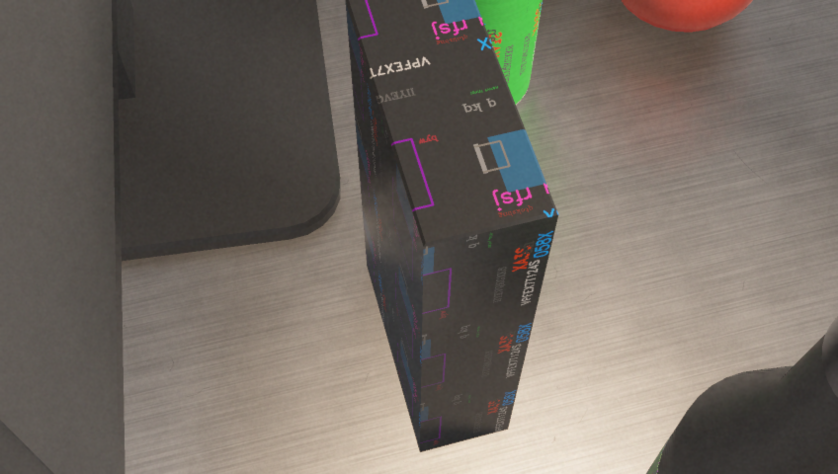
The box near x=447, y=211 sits 28.6 centimeters from the camera.
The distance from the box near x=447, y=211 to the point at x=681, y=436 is 8.9 centimeters.
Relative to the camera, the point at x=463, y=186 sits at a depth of 29.0 centimeters.
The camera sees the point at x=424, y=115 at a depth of 30.1 centimeters.
